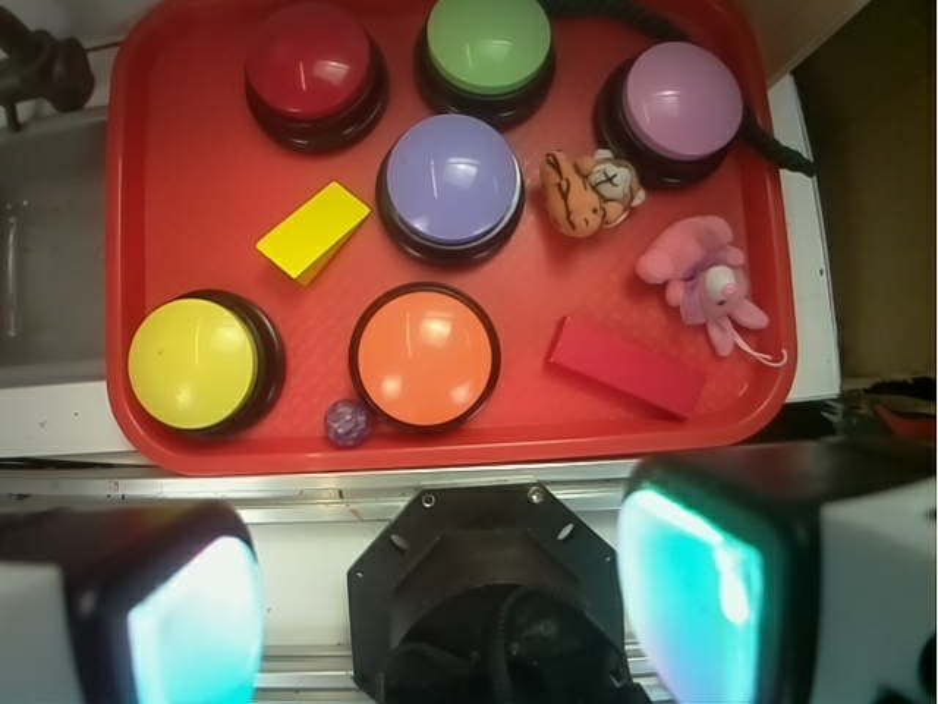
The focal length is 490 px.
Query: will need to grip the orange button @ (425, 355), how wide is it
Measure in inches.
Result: 3.2 inches
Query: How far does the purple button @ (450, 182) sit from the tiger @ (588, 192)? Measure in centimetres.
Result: 7.7 centimetres
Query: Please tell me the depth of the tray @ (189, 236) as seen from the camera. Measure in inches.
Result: 11.4 inches
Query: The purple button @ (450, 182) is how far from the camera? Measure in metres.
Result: 0.259 metres
